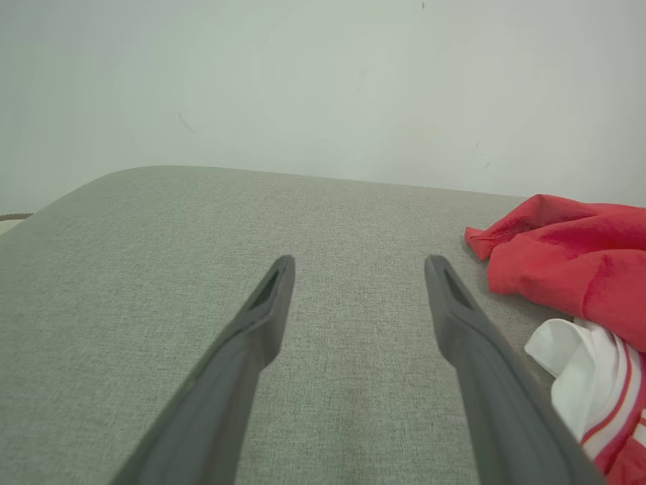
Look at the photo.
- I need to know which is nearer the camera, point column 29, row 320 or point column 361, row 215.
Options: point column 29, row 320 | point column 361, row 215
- point column 29, row 320
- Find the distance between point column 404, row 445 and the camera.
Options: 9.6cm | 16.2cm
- 16.2cm
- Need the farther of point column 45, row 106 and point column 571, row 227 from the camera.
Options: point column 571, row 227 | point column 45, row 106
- point column 45, row 106
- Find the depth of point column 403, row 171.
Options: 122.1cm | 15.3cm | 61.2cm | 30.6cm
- 61.2cm
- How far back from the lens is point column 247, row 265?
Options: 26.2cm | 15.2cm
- 26.2cm
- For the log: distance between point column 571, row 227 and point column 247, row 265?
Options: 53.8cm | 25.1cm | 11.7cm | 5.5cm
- 25.1cm
